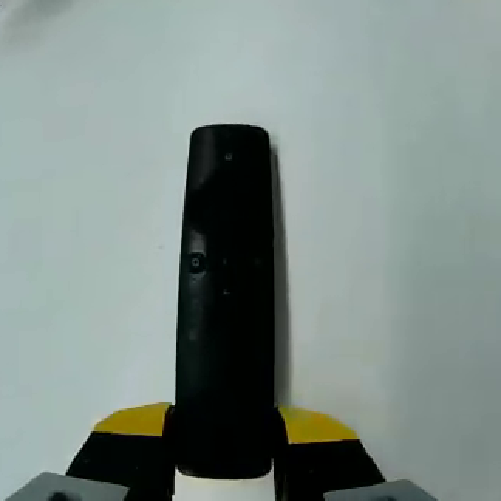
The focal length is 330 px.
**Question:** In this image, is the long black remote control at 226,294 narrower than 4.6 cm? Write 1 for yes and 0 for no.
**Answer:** 1

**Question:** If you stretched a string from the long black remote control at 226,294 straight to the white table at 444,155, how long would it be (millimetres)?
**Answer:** ~122 mm

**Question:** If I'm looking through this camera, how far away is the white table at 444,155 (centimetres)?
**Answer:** ~12.9 cm

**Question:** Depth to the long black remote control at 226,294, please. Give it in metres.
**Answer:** ~0.117 m

